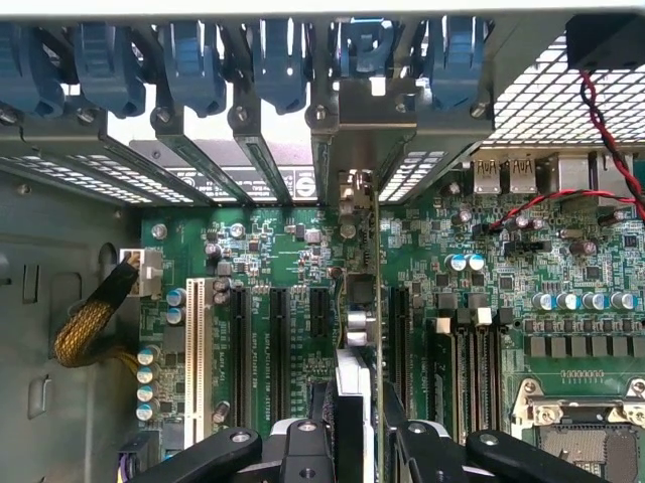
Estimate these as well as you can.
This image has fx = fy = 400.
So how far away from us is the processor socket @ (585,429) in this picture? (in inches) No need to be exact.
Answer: That's 8 inches.
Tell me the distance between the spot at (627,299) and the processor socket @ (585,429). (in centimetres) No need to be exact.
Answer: Straight line: 7 centimetres.
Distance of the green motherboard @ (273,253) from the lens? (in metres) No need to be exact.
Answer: 0.21 metres from the camera.
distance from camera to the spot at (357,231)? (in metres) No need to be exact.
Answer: Around 0.21 metres.
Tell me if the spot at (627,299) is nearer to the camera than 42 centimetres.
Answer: yep
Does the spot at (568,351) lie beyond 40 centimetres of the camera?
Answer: nope
